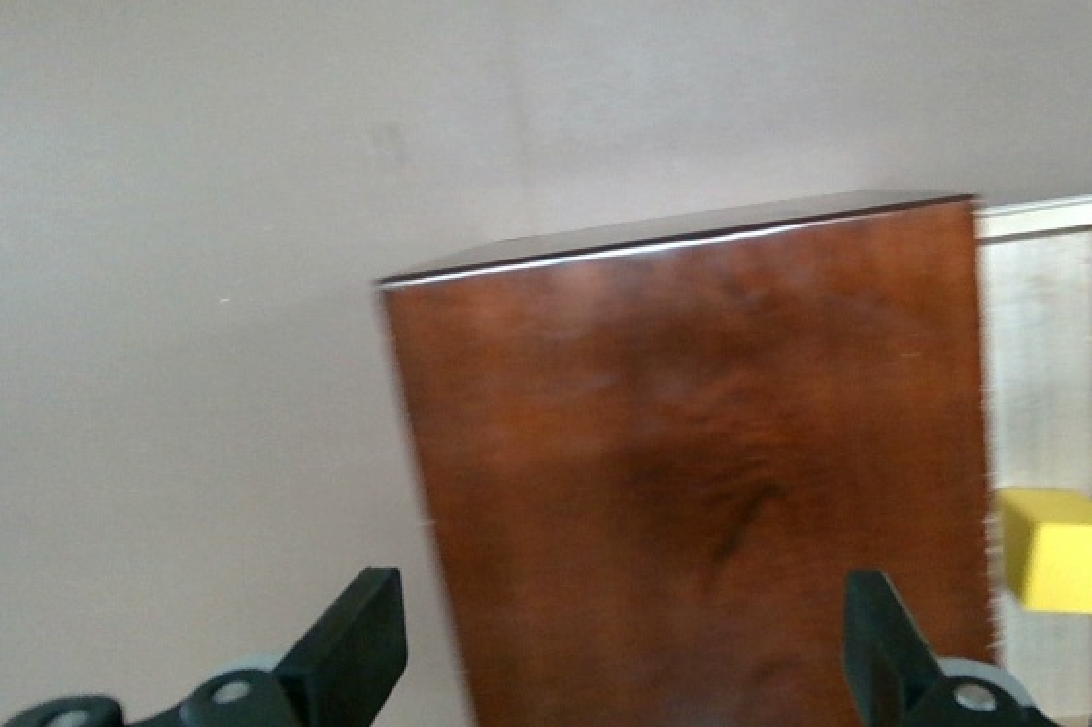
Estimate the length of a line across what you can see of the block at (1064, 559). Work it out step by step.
Physical size ≈ 6.7 cm
Edge pixels: (1064, 488), (1064, 615)
Size in pixels = 615 − 488 = 127 px
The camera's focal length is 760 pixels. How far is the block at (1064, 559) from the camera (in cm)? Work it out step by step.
Distance from the camera = focal length × physical size / size in pixels = 760 × 6.7 / 127 = 40.1 cm
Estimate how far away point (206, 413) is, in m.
0.56
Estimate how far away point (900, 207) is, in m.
0.31
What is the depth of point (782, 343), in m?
0.32
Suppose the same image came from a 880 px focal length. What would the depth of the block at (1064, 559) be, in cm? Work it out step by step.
Distance from the camera = focal length × physical size / size in pixels = 880 × 6.7 / 127 = 46.4 cm
